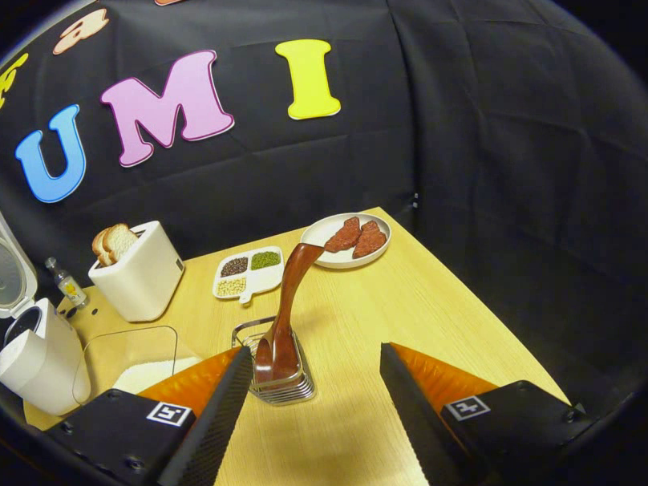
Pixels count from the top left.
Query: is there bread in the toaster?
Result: Yes, sliced bread
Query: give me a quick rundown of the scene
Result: A light wood table is set up with kitchen items in front of a black cloth backdrop with colorful letters on it. On the table are a white toaster, a divided dish of beans or grains, a plate with two reddish-brown pieces of food, a clear container of white stuff, and a wire holder with wooden utensils. Two black and orange gripper fingers with square markers reach in from the bottom.
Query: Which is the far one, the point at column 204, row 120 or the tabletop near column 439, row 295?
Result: point at column 204, row 120
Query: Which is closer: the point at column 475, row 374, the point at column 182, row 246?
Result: point at column 475, row 374
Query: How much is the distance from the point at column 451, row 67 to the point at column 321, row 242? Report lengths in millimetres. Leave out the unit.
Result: 702
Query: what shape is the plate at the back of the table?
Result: Round
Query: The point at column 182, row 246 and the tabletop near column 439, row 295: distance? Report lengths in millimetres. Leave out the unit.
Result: 721
